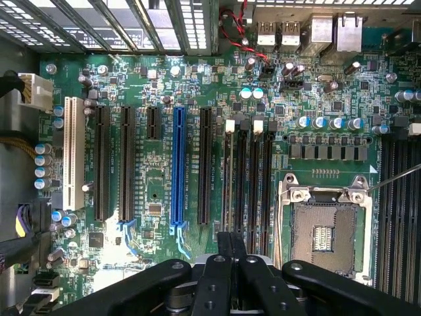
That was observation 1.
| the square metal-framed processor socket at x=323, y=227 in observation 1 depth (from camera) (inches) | 8.0 |
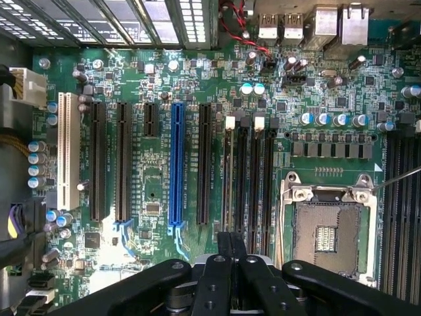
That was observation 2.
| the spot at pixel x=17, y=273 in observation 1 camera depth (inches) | 7.3 |
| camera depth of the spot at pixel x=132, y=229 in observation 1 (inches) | 8.2 |
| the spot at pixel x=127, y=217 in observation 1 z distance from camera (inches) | 7.9 |
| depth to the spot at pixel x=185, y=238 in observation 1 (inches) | 8.2 |
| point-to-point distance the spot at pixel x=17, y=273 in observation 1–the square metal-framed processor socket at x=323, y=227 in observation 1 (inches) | 9.1 |
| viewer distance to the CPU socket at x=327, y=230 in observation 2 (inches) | 7.8 |
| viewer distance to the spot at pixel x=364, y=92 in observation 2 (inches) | 7.7 |
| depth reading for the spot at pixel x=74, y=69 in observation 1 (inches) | 8.1 |
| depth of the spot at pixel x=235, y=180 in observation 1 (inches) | 8.1 |
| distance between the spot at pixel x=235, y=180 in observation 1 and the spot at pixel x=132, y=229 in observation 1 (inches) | 3.7 |
